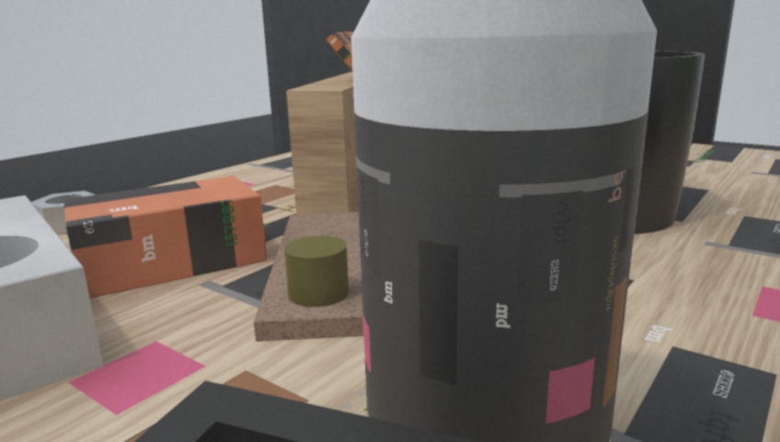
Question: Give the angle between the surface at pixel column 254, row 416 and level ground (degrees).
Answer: 0 deg

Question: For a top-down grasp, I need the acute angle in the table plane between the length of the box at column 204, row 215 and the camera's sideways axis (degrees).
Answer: 29 deg

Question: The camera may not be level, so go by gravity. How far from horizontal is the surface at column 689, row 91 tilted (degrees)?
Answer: 89 deg

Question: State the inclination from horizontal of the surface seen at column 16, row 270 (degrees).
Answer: 0 deg

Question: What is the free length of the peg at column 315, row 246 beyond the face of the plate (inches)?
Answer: 0.8 inches

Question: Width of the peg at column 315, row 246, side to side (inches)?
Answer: 1.0 inches

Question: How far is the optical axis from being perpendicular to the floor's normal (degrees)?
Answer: 18 deg

